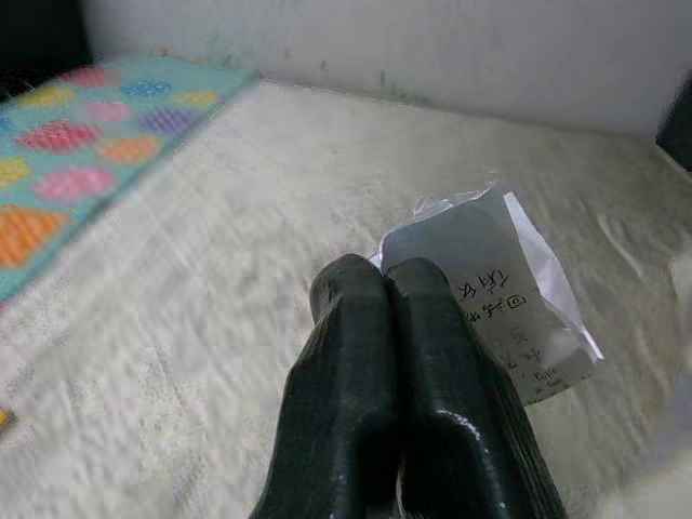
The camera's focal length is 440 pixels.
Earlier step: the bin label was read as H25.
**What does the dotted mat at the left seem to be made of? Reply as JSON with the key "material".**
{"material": "fabric"}

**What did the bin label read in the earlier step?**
H25

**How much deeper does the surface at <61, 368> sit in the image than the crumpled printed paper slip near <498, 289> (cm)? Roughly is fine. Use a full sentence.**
The difference in camera distance, the surface at <61, 368> minus the crumpled printed paper slip near <498, 289>, is 39 cm.

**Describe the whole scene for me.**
Two dark gripper fingers reach forward over a pale, slightly wrinkled surface, with a creased piece of paper bearing dark writing just beyond their tips. A colorful patterned cloth or mat lies at the upper left. A pale wall with some marks on it runs along the back, and dark objects are partly visible at the upper corners.

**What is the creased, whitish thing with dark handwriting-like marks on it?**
A piece of paper

